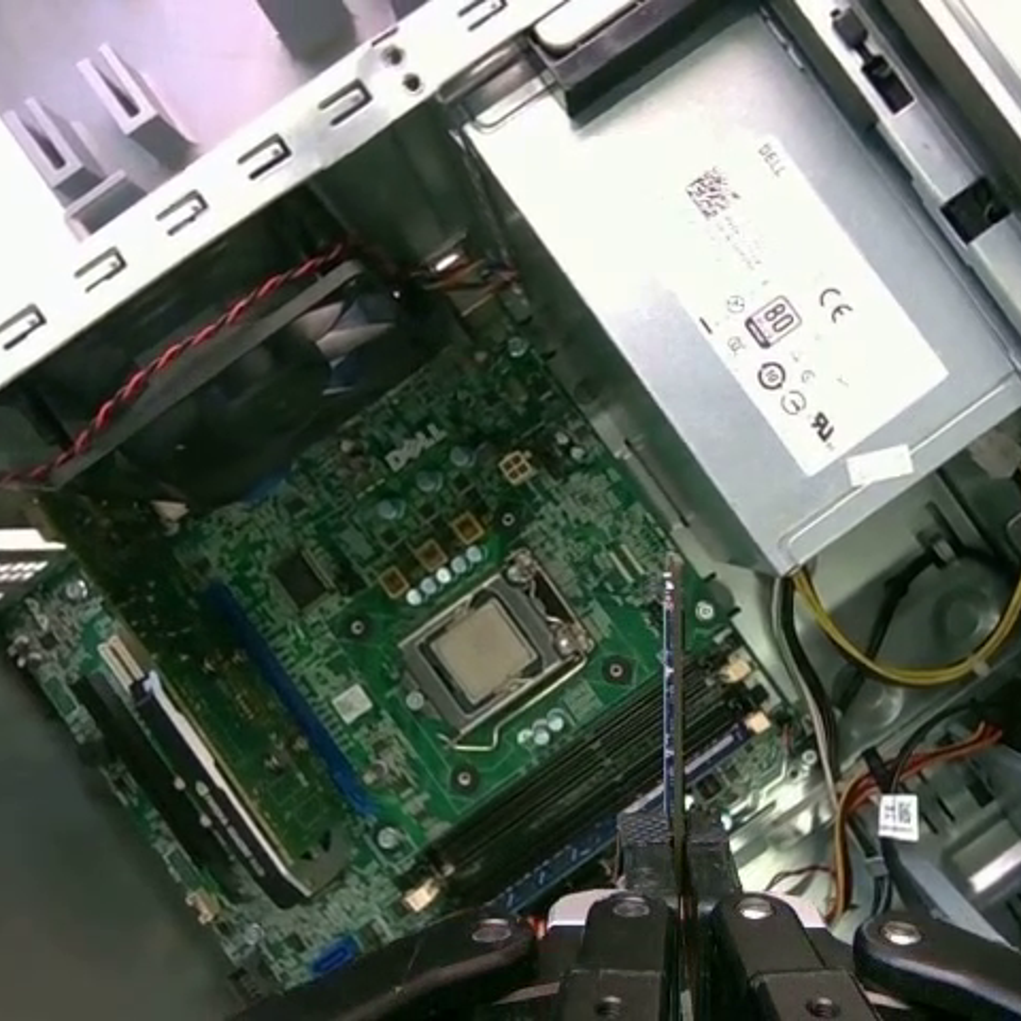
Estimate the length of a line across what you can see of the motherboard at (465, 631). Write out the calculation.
Actual size ≈ 24.6 cm
Edge pixels: (104, 773), (671, 550)
Apparent size = √((671 - 104)² + (773 - 550)²) = 609 px
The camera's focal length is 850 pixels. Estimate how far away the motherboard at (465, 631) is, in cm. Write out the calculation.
Depth = focal length · actual size / apparent size = 850 · 24.6 / 609 = 34.3 cm
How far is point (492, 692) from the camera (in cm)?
33.5
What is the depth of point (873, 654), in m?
0.35
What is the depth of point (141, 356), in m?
0.20
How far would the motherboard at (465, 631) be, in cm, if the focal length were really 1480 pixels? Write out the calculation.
Depth = focal length · actual size / apparent size = 1480 · 24.6 / 609 = 59.8 cm
